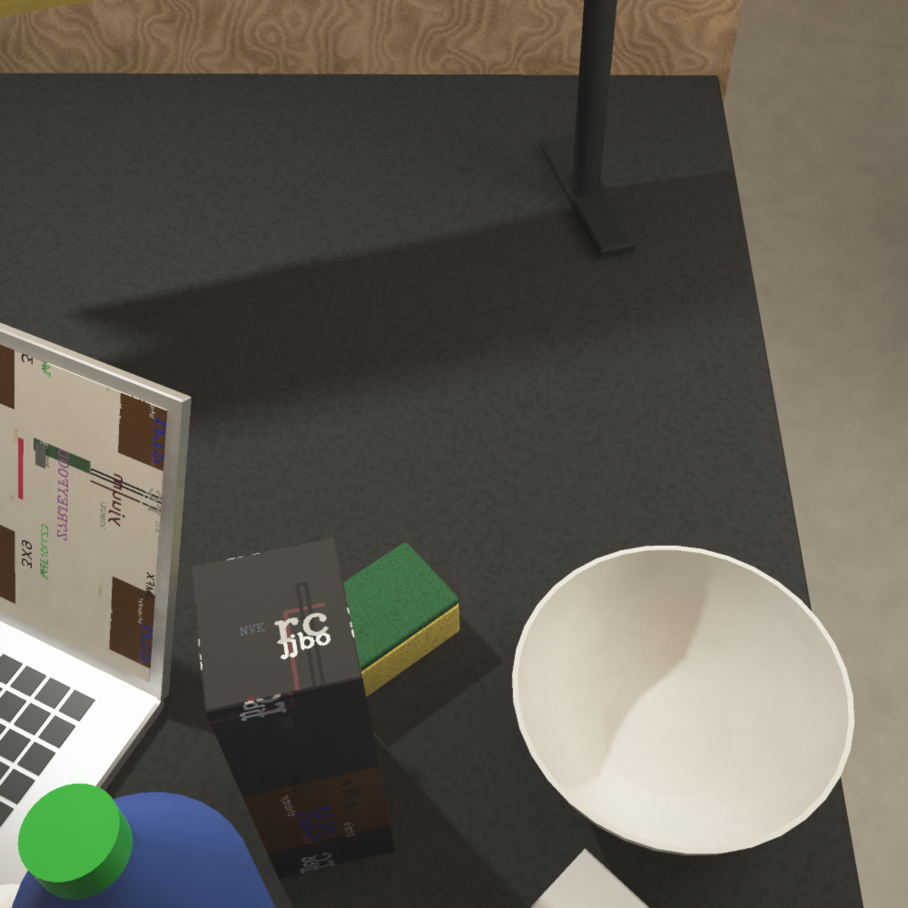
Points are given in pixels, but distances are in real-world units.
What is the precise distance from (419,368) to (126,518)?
299 millimetres

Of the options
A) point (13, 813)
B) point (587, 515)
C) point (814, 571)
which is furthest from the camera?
point (814, 571)

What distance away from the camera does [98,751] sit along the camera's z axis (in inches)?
26.52

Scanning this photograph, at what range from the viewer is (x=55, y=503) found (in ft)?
2.194

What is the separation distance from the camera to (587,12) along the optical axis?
0.852 metres

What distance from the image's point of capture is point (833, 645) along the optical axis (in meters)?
0.644

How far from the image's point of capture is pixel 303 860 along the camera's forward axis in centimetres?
62.2

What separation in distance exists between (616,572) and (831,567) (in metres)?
1.181

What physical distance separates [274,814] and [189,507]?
0.290 m

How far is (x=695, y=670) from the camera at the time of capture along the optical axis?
0.703 metres

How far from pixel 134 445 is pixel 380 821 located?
0.801ft

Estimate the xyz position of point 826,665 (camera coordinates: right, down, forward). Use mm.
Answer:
(213, 121, 647)

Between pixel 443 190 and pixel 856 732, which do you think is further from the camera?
pixel 856 732

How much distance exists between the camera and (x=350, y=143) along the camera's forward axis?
106.0 centimetres

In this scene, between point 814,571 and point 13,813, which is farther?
point 814,571

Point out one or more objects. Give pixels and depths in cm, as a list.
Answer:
- sponge (398, 614): 69.5 cm
- box (291, 705): 48.4 cm

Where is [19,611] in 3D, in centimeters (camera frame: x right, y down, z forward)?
(-27.6, 10.0, 71.9)

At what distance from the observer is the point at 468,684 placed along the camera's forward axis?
27.88 inches
